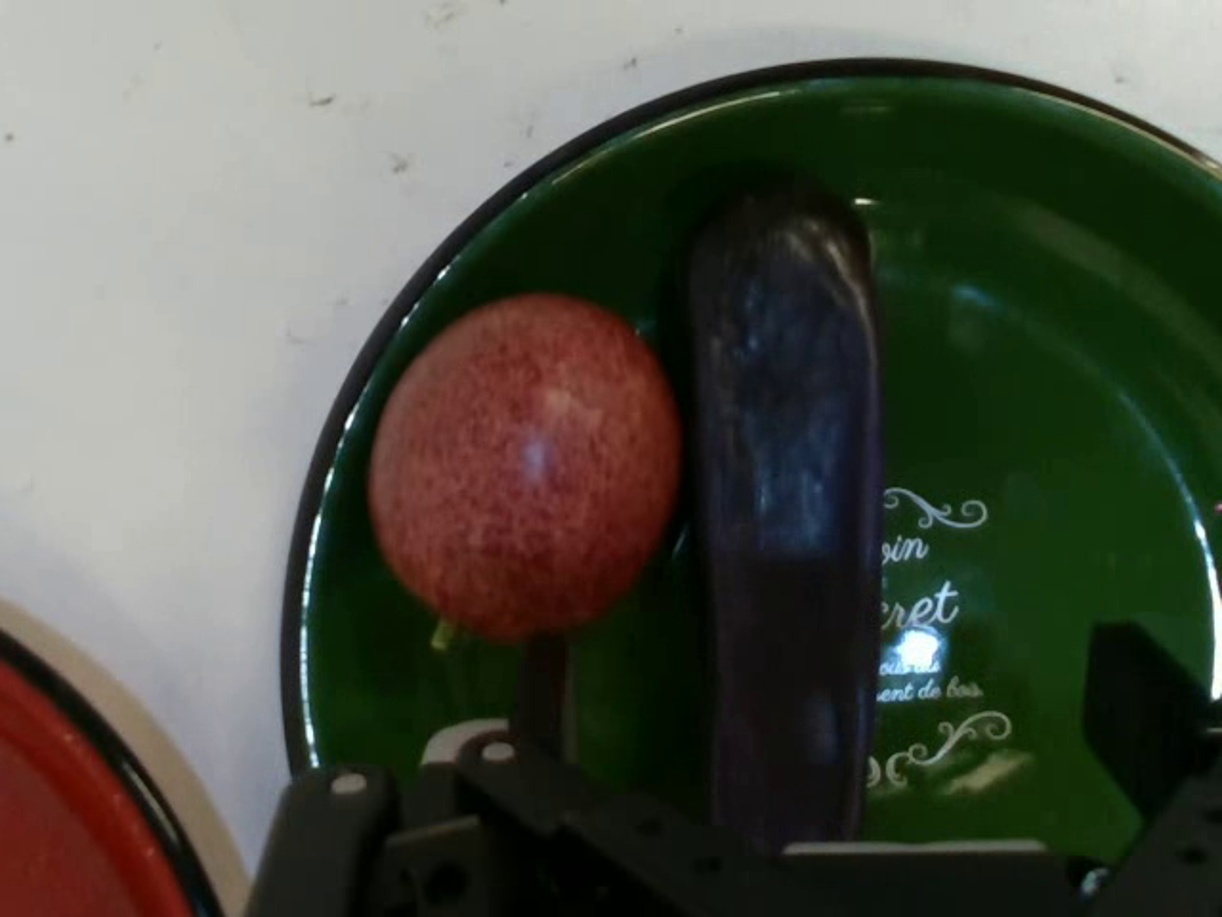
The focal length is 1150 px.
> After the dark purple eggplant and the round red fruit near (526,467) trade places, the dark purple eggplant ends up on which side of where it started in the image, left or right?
left
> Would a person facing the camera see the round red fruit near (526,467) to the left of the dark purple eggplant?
no
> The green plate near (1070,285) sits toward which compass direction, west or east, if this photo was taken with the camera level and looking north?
east
